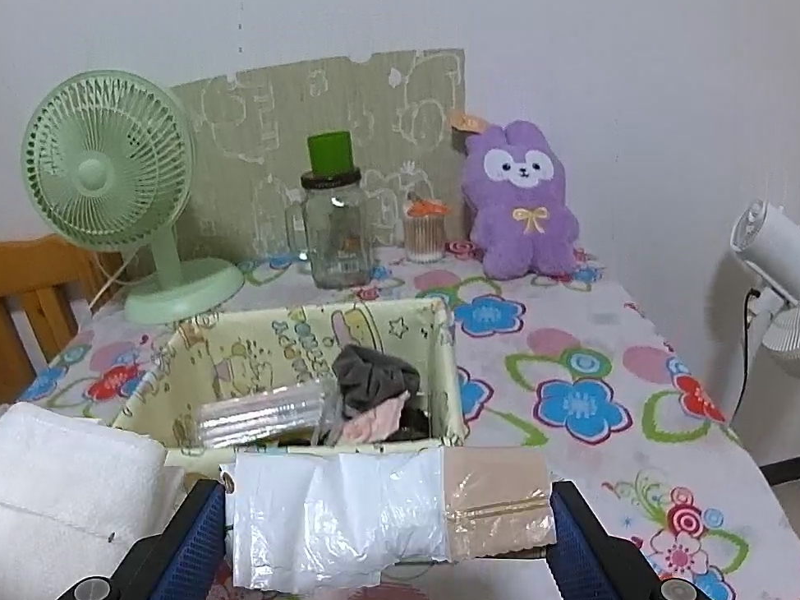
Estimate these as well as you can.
**How wide does the hand have to open to take the dark grey cloth at pixel (372, 377)?
A) 4.8cm B) 10.0cm**
A

**I want to know how far the dark grey cloth at pixel (372, 377) is from the camera.
A) 33.0cm B) 50.4cm C) 21.6cm**
A

**The box or the towel at pixel (57, 496): which one is nearer the camera?
A) the towel B) the box**
A

